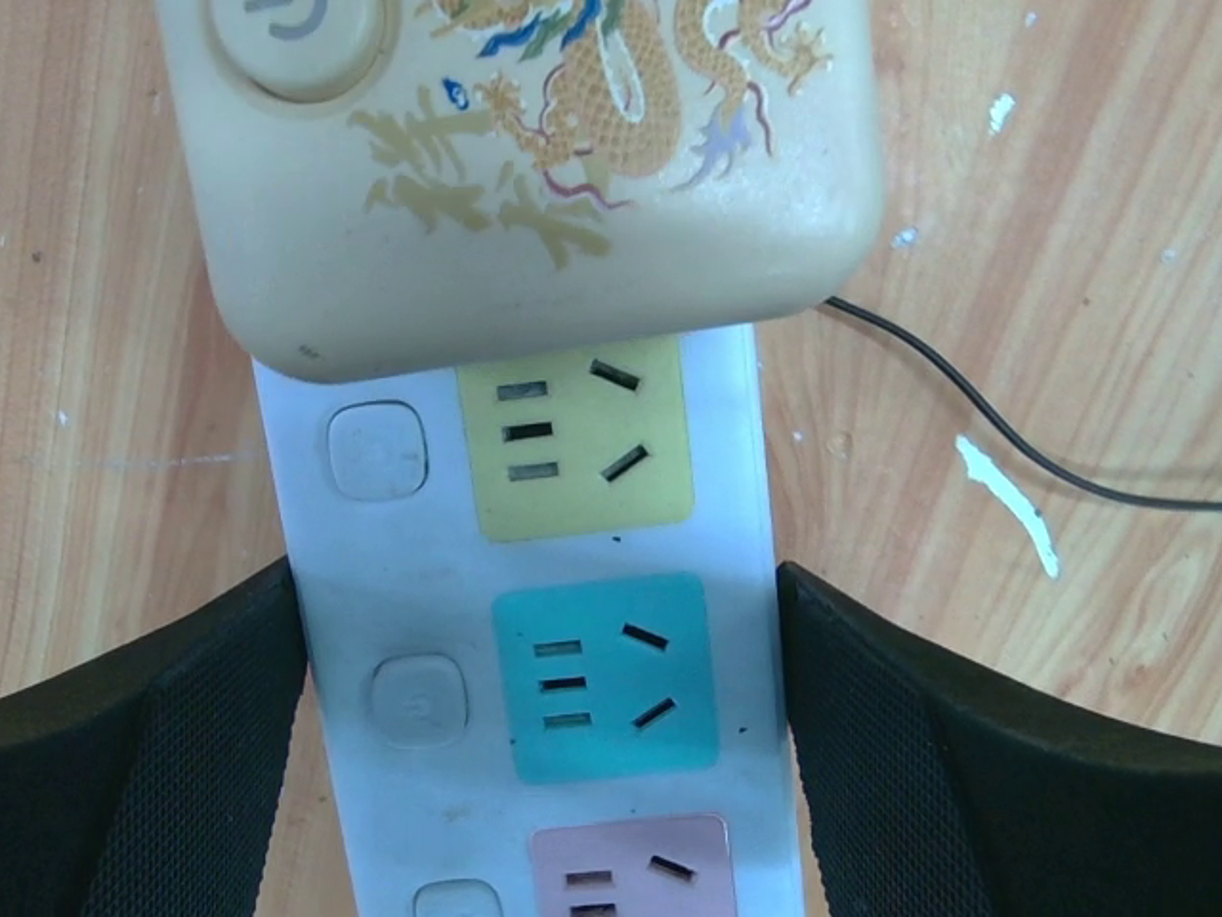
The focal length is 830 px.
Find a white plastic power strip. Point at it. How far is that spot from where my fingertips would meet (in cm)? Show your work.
Where the fingertips would meet: at (547, 569), depth ≈ 14.9 cm
White plastic power strip: at (461, 845), depth ≈ 12.1 cm
Forward = object depth − fingertip depth = 12.1 − 14.9 = -2.8 cm
Right of the fingertips ≈ -1.3 cm
Down from the fingertips ≈ 3.7 cm
Total distance = √(forward² + right² + down²) = √((-2.8)² + (-1.3)² + 3.7²) = 4.8 cm
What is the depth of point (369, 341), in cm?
7.7
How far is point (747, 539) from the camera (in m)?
0.114
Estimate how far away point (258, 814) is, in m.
0.114
